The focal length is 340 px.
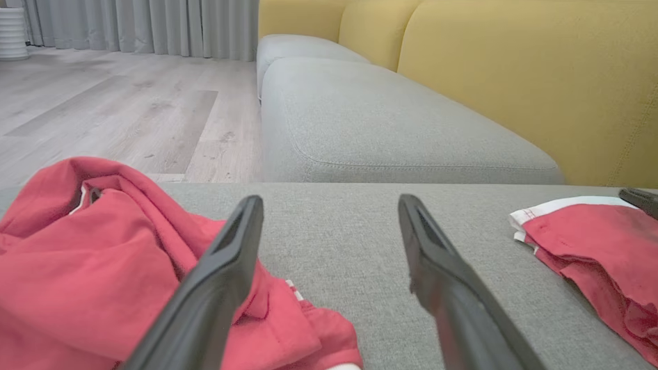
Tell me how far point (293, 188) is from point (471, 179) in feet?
1.185

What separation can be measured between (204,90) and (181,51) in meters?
1.449

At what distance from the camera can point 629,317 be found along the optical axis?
0.208 m

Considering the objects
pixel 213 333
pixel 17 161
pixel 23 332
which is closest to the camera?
pixel 213 333

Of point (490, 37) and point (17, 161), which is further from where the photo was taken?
point (17, 161)

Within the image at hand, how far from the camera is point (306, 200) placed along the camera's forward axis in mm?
349

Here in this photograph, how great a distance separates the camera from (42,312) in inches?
5.22

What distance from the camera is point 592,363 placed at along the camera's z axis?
0.193 metres

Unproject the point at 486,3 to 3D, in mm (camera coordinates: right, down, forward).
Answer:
(480, -553, 1012)

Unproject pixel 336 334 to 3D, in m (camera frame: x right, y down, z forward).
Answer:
(0.004, 0.079, 0.178)

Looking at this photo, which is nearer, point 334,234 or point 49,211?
point 49,211

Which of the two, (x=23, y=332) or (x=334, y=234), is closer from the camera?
(x=23, y=332)

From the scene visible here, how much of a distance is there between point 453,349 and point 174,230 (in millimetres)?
172

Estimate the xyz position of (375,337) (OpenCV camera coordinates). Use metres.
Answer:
(0.027, 0.089, 0.197)

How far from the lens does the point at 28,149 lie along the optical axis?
118.8 centimetres

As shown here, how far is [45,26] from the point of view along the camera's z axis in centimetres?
290.8

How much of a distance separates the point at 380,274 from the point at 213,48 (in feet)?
11.672

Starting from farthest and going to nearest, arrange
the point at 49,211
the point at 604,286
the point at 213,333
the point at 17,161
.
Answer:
the point at 17,161, the point at 604,286, the point at 49,211, the point at 213,333

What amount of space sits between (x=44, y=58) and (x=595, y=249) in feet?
11.320

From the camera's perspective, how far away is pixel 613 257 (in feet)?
0.733

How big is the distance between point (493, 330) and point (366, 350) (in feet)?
0.465

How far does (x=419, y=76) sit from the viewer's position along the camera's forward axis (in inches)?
53.62

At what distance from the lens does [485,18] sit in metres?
0.988
